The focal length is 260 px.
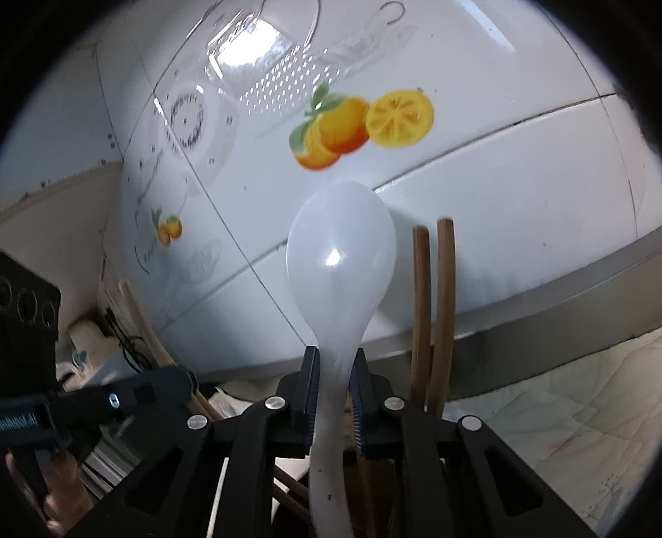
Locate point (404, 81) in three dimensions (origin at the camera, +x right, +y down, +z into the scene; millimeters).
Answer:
(44, -124, 113)

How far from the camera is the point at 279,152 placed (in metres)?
0.166

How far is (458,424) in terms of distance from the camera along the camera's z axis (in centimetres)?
6.4

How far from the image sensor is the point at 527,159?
106 mm

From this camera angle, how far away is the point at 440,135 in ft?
0.403

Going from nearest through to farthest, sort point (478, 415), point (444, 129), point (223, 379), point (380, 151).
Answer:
point (444, 129) → point (380, 151) → point (478, 415) → point (223, 379)

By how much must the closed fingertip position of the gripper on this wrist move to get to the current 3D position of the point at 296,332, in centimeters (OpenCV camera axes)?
(-3.7, 1.1, 12.1)

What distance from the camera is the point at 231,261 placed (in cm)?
23.8

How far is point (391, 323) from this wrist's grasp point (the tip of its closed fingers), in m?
0.085

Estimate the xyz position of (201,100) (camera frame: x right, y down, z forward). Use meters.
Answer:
(-0.119, -0.168, 0.163)

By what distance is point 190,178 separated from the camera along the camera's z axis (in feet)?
0.683

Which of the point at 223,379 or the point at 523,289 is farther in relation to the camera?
the point at 223,379

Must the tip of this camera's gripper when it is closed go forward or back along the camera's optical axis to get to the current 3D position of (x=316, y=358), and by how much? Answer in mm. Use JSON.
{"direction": "back", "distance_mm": 18}

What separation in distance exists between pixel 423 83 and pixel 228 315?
296 millimetres

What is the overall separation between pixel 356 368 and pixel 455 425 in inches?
1.86

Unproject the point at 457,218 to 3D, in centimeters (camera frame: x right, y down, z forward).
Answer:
(8.0, -4.3, 14.4)

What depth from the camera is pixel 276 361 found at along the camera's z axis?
28.6cm

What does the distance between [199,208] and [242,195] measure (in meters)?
0.062

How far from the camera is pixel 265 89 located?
0.470 feet

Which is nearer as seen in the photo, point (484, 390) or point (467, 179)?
point (467, 179)

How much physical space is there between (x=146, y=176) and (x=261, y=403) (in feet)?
1.028

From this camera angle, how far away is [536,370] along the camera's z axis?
0.135m

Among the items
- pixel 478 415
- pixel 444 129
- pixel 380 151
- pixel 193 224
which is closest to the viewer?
pixel 444 129

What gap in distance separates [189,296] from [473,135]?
1.144ft

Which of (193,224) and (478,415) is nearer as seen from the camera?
(478,415)

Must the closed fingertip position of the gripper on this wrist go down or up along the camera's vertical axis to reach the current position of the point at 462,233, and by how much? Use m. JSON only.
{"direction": "up", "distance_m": 0.070}

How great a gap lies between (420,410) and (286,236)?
163 mm
